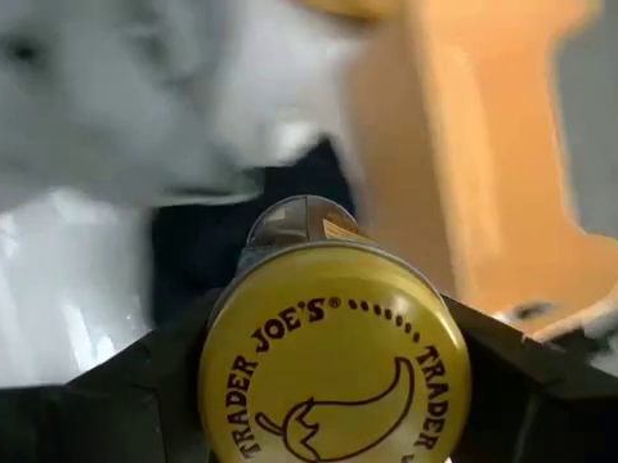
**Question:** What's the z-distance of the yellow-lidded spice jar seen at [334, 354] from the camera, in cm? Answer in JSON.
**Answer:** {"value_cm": 6.7}

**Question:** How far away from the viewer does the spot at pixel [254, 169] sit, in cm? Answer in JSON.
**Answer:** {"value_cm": 34.1}

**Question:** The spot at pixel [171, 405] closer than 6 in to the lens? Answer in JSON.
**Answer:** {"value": true}

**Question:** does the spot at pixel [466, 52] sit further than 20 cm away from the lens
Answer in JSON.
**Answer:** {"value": true}

